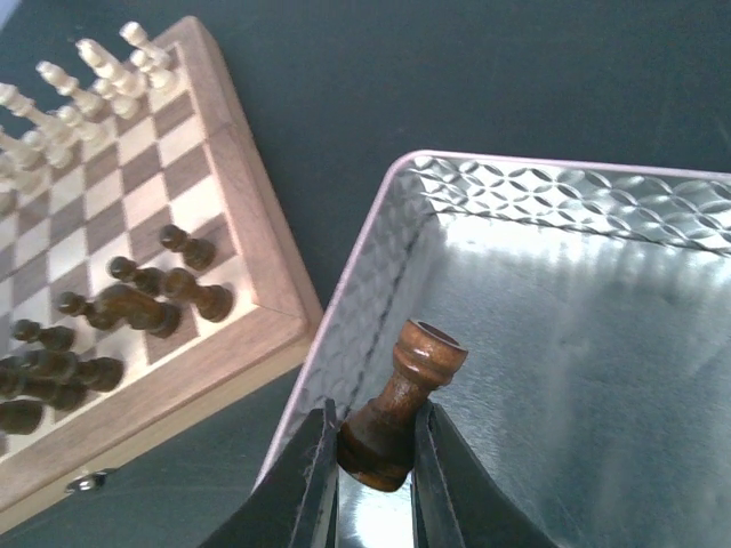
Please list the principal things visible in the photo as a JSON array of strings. ["chessboard", "light chess pieces", "dark chess pieces", "metal tray", "black gripper fingers", "dark tabletop"]
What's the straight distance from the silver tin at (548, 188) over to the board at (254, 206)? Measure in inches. 5.4 inches.
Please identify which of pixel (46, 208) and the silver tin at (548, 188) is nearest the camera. The silver tin at (548, 188).
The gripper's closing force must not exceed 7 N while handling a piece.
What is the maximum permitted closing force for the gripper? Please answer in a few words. No more than 7 N
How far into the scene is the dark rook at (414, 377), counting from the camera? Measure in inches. 3.3 inches.
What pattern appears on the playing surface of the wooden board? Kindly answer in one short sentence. The playing surface has a checkered pattern of alternating light and dark squares.
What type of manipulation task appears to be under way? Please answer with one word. Pick-and-place
